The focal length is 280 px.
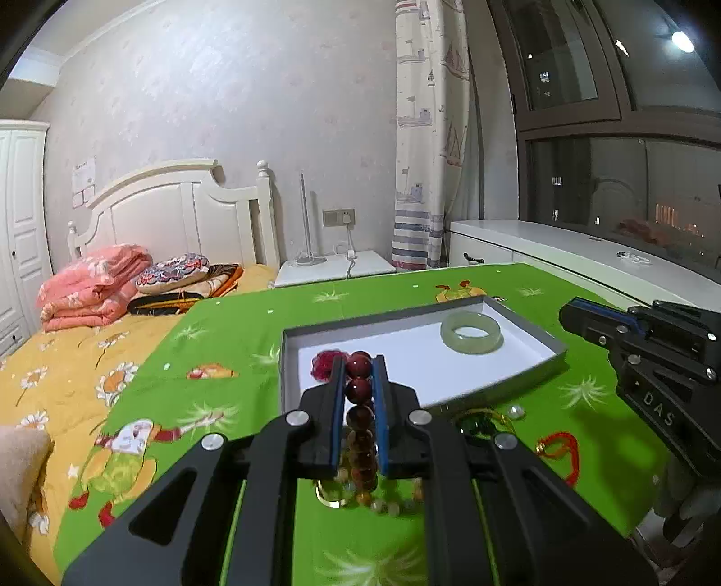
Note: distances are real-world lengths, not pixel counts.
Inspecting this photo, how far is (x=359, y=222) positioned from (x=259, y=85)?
979 millimetres

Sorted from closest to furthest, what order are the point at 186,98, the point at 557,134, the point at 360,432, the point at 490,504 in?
1. the point at 490,504
2. the point at 360,432
3. the point at 557,134
4. the point at 186,98

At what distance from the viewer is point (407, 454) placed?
0.064m

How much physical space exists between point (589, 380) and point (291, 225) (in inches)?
56.22

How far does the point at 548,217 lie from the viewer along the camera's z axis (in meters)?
0.973

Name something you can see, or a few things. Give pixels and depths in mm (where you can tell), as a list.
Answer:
- pale green jade bangle (472, 332)
- grey tray (284, 379): 253 mm
- pearl (515, 411): 198 mm
- red flower brooch (323, 364)

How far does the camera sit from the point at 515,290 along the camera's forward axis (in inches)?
18.20

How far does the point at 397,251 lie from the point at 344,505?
1.179 metres

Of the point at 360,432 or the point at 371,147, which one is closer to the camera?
the point at 360,432

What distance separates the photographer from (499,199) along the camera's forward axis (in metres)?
1.055

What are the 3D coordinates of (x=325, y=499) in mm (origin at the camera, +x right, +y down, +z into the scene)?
(-23, 139, 153)

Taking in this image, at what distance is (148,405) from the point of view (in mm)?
231

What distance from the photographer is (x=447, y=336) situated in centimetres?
31.5

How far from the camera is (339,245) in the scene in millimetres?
1503

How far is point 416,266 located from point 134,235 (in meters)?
1.584

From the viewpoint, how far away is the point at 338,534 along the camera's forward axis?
0.416ft

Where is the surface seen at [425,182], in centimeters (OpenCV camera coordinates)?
(28.7, -49.8, 111.9)

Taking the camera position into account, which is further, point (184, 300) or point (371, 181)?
point (371, 181)
